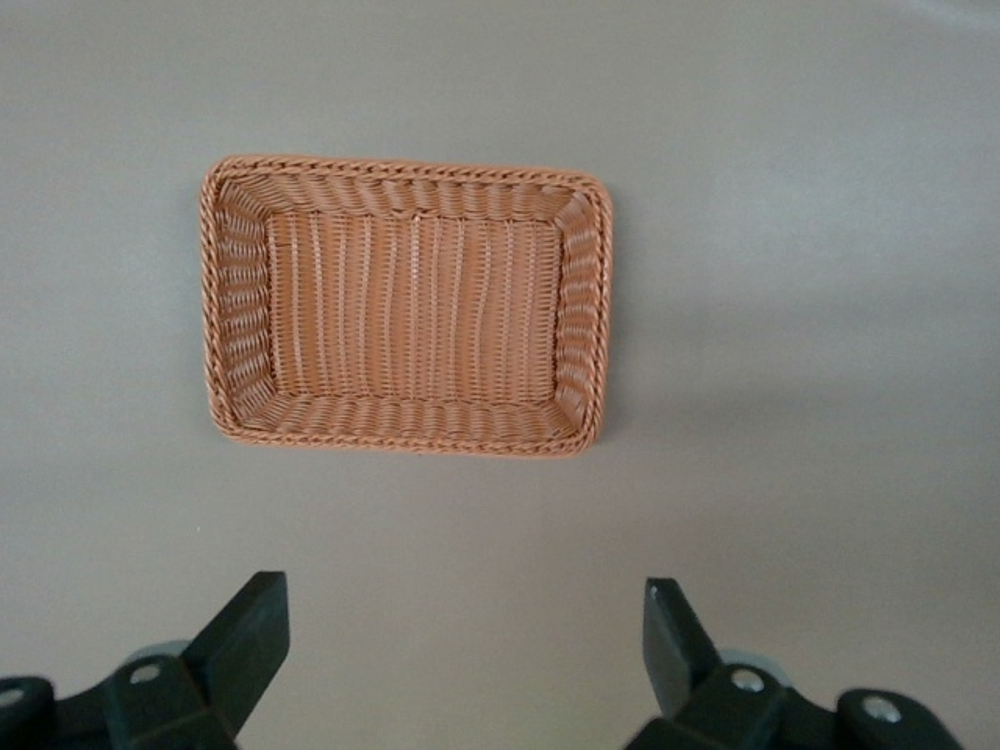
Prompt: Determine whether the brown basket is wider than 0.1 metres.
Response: yes

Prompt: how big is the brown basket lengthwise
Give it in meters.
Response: 0.346 metres

